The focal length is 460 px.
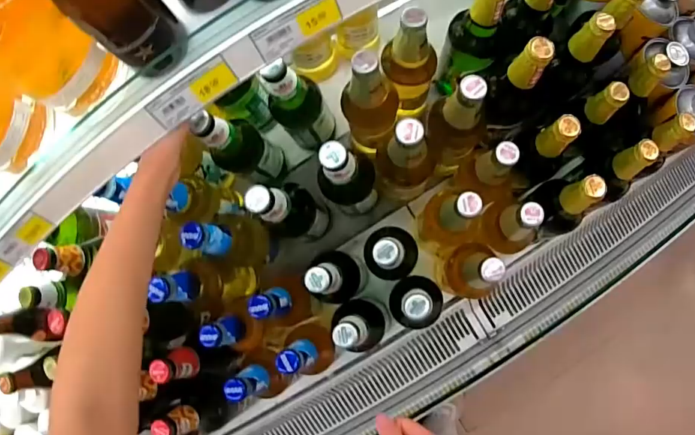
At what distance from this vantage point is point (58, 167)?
372mm

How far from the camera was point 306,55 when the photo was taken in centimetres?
63.2

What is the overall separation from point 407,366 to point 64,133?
0.617 m

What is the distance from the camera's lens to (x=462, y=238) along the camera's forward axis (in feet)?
1.900

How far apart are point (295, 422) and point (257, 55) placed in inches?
24.66

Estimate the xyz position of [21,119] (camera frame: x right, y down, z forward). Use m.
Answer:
(-0.288, -0.089, 0.323)

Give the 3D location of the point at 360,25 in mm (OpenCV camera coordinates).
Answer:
(14, -270, 610)

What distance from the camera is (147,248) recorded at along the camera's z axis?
13.91 inches

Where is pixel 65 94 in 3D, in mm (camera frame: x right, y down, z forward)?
(-238, -105, 324)

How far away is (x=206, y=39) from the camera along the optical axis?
1.176ft

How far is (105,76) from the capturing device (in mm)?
340

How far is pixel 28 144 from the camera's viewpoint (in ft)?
1.186

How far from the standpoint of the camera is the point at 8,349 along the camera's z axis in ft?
1.827

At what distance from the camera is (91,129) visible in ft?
1.218
